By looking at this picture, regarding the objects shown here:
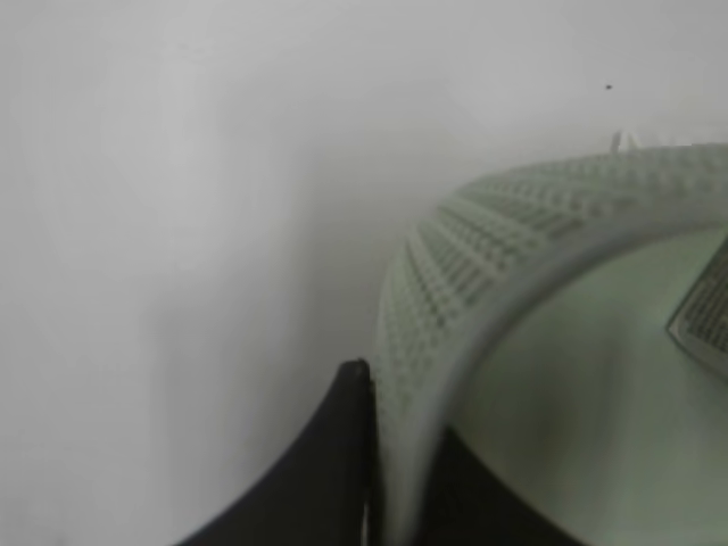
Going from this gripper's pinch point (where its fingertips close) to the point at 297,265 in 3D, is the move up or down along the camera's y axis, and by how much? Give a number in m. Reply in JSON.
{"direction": "up", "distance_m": 0.028}

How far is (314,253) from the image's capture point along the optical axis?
0.651 ft

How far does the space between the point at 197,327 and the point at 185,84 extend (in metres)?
0.082

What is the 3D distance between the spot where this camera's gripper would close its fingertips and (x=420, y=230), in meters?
0.081

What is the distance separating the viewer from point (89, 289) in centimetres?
18.9

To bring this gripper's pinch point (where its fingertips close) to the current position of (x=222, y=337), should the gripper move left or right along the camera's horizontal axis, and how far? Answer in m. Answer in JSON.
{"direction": "left", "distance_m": 0.053}

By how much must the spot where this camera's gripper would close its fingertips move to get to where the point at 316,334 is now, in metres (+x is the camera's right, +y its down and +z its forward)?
(-0.020, -0.002, 0.084)

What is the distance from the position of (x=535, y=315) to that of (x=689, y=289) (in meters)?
0.047

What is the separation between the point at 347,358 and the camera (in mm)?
208

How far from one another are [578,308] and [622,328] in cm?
1.6

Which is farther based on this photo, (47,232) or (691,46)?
(691,46)

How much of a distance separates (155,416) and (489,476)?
0.157 m

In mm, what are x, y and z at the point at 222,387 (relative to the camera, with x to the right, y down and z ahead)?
(-51, 48, 204)

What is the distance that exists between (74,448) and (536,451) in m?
0.159

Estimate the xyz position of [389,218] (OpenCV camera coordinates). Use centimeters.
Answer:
(0.9, -1.3, 20.0)

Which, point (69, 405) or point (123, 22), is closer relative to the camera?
point (123, 22)

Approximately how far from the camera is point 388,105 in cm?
19.1

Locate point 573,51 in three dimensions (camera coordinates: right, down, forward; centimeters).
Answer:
(7.3, -7.1, 19.7)

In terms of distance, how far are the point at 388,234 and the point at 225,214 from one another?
0.188ft

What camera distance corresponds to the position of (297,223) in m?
0.195

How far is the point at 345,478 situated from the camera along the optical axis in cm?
7.7

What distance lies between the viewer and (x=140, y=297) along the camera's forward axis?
19.2cm

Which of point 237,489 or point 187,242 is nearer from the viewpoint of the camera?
point 187,242

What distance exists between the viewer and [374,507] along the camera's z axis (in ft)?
0.316

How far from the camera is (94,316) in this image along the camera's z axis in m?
0.191
